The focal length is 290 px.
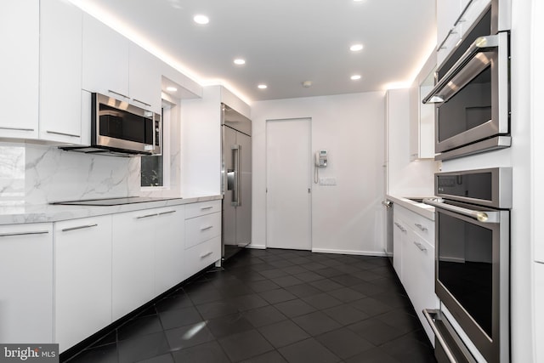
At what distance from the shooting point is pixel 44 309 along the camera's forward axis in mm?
1593

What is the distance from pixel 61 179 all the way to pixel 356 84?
142 inches

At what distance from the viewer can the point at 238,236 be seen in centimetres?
426

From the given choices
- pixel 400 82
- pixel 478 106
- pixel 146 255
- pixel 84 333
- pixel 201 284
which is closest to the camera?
pixel 478 106

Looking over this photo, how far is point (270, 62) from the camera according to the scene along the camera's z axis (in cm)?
326

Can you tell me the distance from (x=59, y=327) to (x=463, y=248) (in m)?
2.14

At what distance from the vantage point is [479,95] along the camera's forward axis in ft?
3.52

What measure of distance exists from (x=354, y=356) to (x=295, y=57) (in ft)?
9.16

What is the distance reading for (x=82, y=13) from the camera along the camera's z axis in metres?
2.09

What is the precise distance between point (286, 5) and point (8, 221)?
2.25 metres

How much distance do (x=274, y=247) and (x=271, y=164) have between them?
1376 millimetres

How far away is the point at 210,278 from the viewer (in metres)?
3.25

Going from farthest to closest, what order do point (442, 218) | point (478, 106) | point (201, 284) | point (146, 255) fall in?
point (201, 284), point (146, 255), point (442, 218), point (478, 106)

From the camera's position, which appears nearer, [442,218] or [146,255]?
[442,218]

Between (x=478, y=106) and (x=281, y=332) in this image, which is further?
(x=281, y=332)

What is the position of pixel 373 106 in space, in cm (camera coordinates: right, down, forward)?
(154, -113, 437)

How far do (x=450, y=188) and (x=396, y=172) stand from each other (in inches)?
105

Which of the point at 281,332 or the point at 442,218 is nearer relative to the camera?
the point at 442,218

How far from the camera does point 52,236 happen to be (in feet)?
5.31

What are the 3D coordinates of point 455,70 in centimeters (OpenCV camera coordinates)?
(73, -44, 115)

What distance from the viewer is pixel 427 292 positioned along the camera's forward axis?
187 cm

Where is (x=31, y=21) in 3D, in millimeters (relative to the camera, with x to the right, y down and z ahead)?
(-1488, -990, 1792)

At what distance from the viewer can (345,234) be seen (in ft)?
14.6
